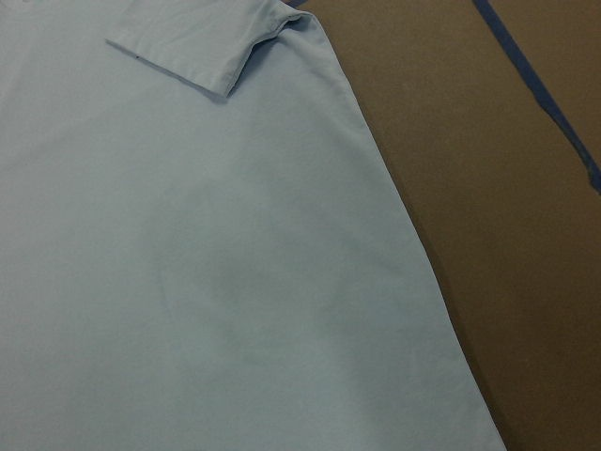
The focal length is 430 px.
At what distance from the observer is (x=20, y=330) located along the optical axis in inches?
14.71

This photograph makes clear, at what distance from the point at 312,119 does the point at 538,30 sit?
0.180 metres

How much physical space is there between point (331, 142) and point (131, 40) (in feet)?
0.829

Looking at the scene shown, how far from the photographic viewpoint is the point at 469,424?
0.257 metres

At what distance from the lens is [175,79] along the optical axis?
41.2 cm

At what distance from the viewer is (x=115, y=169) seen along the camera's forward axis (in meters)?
0.397

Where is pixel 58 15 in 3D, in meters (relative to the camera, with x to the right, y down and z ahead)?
(-0.278, -0.239, 0.494)

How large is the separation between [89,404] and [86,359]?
1.35 inches

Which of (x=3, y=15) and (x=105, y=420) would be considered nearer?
(x=105, y=420)

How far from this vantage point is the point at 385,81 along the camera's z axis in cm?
34.5

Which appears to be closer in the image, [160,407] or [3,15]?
[160,407]

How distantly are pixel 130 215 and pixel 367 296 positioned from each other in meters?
0.217

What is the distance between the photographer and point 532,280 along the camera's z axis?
10.69 inches

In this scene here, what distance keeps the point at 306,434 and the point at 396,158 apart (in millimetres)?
202

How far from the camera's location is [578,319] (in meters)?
0.258

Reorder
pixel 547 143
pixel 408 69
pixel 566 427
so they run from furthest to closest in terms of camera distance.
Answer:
pixel 408 69, pixel 547 143, pixel 566 427

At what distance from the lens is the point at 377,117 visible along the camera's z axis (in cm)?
33.8

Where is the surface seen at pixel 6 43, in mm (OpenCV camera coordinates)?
(-347, -212, 507)

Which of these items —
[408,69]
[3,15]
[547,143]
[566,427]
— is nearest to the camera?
[566,427]

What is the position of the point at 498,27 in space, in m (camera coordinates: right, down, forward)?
(0.150, -0.150, 0.330)

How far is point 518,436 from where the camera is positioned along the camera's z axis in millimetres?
249

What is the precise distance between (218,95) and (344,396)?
10.73 inches
